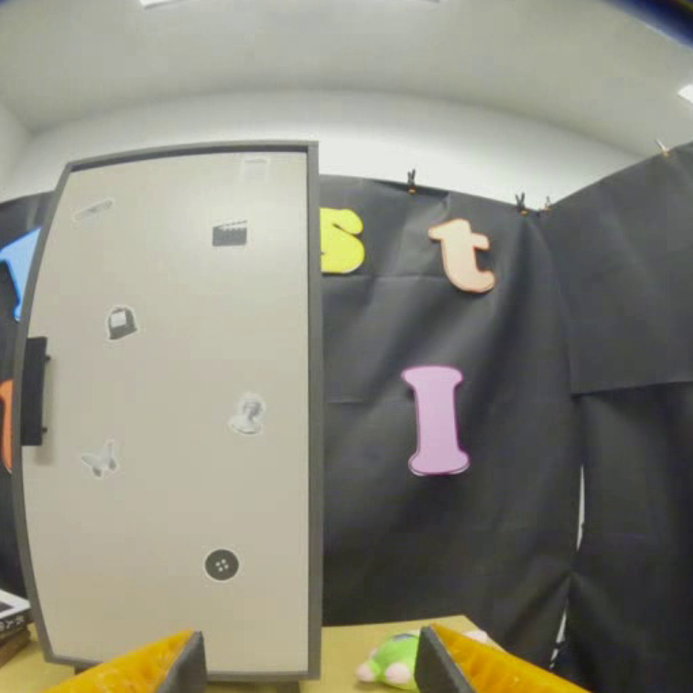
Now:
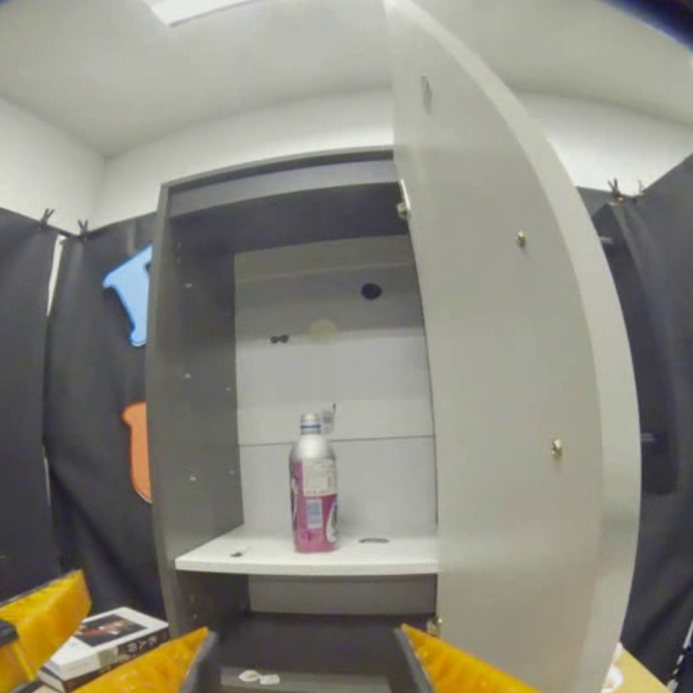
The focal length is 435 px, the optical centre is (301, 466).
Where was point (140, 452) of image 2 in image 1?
[10, 429]
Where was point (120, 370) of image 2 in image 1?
out of view
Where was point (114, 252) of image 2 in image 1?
[13, 227]
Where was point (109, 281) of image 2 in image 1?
[2, 255]
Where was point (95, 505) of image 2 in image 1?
out of view
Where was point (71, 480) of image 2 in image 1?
out of view
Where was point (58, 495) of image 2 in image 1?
out of view
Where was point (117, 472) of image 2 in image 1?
out of view
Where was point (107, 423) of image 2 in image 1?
out of view
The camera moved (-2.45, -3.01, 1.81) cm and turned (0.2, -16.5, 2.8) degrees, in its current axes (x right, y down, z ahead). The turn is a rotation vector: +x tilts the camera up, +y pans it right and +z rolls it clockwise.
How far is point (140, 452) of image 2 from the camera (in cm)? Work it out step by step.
Match in image 1: (10, 429)
Lens distortion: too large to triangulate
Depth by eye ~ 108.9 cm
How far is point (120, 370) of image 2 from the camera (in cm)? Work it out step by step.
Match in image 1: out of view, so can't triangulate
Depth by eye ~ 111.3 cm
